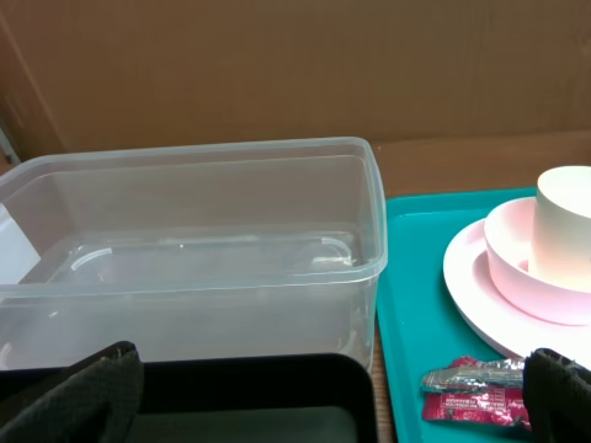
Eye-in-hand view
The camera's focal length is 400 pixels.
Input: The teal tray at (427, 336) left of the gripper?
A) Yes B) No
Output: B
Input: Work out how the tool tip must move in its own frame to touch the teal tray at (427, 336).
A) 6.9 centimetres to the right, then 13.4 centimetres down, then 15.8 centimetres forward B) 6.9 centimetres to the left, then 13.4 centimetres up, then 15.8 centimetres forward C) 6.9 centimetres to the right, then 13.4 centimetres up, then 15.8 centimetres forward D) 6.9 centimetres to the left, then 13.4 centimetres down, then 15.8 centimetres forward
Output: A
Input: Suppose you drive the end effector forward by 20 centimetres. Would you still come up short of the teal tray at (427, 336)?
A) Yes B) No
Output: B
